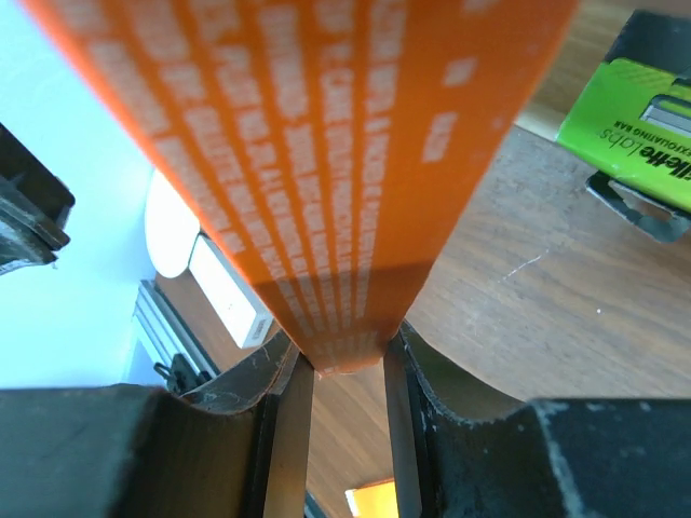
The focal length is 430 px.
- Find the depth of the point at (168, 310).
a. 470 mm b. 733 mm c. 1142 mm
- b
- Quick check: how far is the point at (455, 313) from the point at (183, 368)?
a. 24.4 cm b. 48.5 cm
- b
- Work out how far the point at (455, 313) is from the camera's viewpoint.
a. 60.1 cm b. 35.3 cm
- b
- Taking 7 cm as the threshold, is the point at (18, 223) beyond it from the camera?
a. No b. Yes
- b
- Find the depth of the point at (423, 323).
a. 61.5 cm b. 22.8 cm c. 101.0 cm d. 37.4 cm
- d
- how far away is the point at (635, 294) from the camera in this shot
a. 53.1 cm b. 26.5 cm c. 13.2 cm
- b
